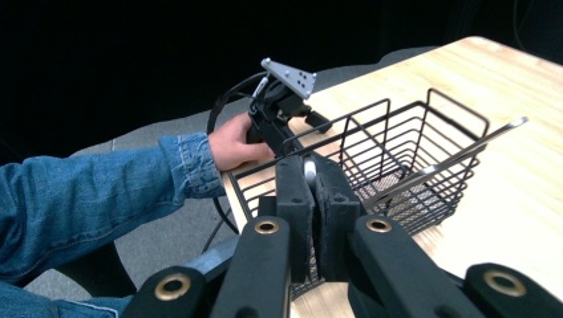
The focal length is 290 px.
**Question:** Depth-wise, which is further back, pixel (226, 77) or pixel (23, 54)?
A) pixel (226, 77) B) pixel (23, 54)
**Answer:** A

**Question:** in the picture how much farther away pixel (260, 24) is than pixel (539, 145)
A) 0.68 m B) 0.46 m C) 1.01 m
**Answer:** C

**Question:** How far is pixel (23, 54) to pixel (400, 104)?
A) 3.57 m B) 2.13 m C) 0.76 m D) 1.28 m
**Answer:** D

